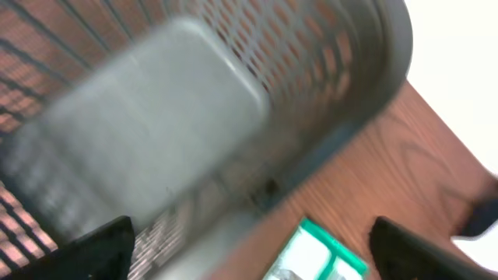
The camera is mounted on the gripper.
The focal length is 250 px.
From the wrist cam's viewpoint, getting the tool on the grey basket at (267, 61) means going up.
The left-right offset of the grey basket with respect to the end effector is 0.9 in to the right.
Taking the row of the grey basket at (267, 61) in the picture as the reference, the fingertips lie below it.
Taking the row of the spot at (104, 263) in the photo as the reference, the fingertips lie above it.
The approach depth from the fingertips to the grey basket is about 12.0 in.
